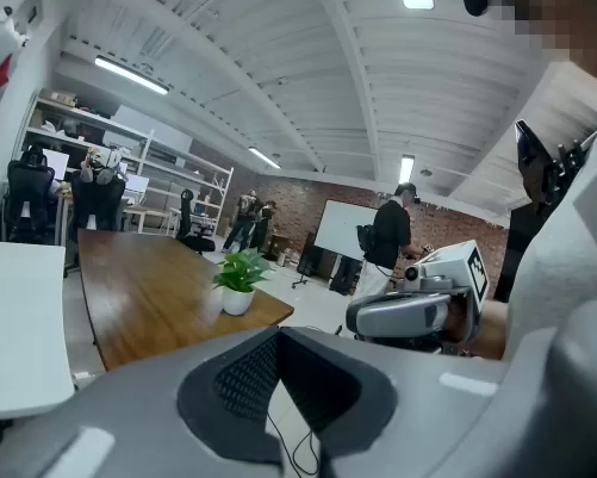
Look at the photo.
The point at (216, 122) and the plant @ (238, 281): which of them is farther from the lens? -> the point at (216, 122)
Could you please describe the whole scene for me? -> This is a wide, tilted view of an indoor workspace with a white ceiling, strip lights and a brick wall at the back. A potted plant sits on a table, with shelves and office chairs to the left. A few people are standing further back, and parts of robotic equipment are visible in the foreground and on the right.
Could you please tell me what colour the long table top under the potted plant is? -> The table top is brown.
How far back from the lens is the point at (141, 98) in cm? -> 205 cm
If I'm looking through this camera, how far away is the point at (353, 250) in cm? -> 303 cm
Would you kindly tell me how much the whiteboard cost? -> I'm sorry, but I can't tell the whiteboard's price from a photo.
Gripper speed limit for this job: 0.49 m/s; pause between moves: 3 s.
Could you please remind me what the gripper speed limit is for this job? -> The gripper speed limit for this job is 0.49 m/s.
Between the point at (141, 98) and the plant @ (238, 281), how far is it in cm? -> 412 cm
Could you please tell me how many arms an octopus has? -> Eight arms.
